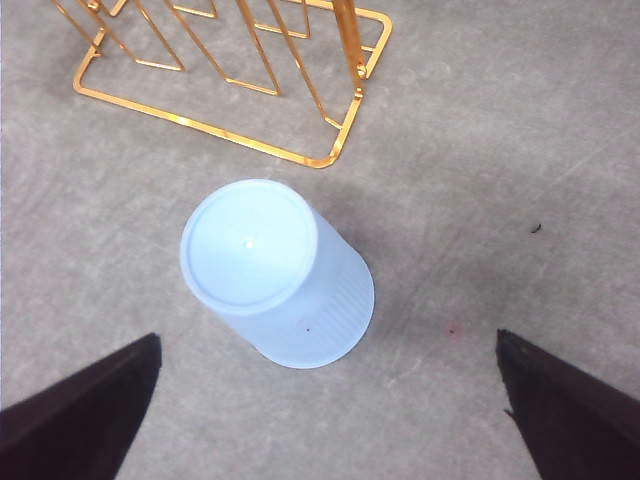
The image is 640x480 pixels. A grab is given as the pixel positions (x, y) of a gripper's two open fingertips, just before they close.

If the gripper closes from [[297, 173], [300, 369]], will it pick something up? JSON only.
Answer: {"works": true}

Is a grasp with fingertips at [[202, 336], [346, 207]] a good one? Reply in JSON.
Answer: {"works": true}

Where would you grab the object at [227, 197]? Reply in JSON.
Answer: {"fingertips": [[219, 343], [343, 212]]}

